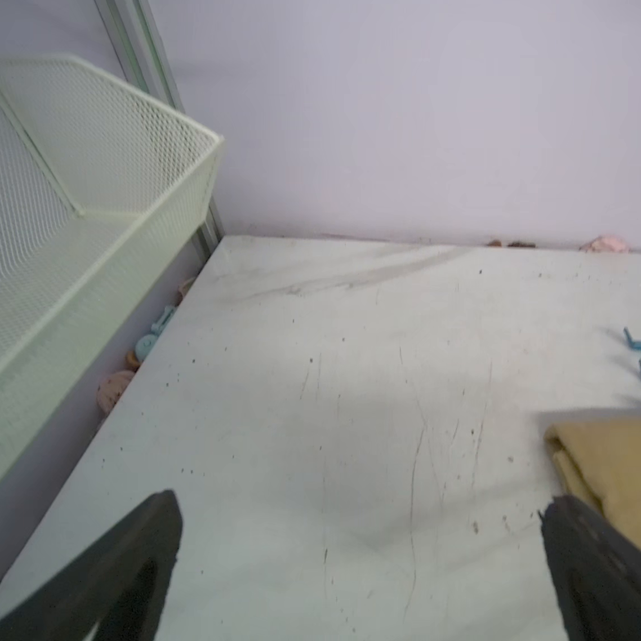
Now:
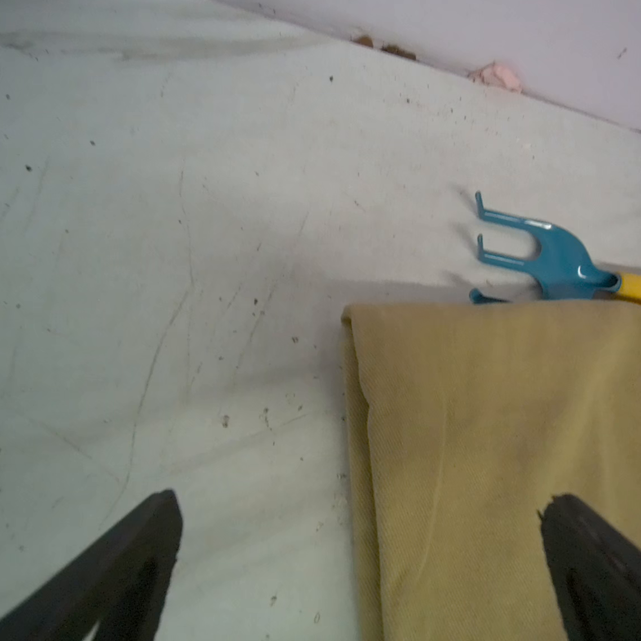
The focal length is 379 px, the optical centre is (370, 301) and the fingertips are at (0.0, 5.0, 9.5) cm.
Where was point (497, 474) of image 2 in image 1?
out of view
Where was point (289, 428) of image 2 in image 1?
[527, 533]
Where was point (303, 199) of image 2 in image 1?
[485, 354]
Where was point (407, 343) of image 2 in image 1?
[614, 447]
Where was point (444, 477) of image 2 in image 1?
out of view
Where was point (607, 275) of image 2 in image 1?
out of view
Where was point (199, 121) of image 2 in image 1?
[402, 315]
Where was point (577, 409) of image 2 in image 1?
out of view
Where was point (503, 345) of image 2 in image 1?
out of view
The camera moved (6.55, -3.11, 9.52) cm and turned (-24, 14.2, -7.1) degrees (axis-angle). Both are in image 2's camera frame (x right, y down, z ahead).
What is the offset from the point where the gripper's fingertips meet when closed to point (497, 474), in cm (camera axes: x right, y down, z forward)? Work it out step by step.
Same point in image 1: out of view, so can't triangulate
Depth by eye ≈ 19.2 cm
Right of the camera ≈ 6.4 cm
Down from the camera ≈ 8.2 cm
From the fingertips = (right, down, depth) − fingertips = (6.4, 8.2, 19.2) − (0.0, 5.0, 9.5) = (6.4, 3.2, 9.7) cm
Would closing now pinch that exact spot? no
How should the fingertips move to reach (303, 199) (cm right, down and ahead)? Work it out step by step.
Same point in image 1: (485, 354)
Lens distortion: small
Corrected for the turn = (485, 354) rotated by (24, -14.2, 7.1) degrees = (391, 201)
Disparity in x = 391 − 303 = 88 px
Pixels from centre = 391 − 370 = 21 px
Depth = (focal length × move right − pixels from centre × move ahead) / disparity = (379 × 6.55 − 21 × 9.52) / 88 = (2482.45 − 199.92) / 88 = 2282.53 / 88 = 25.9 cm
Right of the camera ≈ -4.6 cm
Down from the camera ≈ -6.6 cm
From the fingertips = (right, down, depth) − fingertips = (-4.6, -6.6, 25.9) − (0.0, 5.0, 9.5) = (-4.6, -11.6, 16.4) cm
Would closing now pinch that exact spot? no
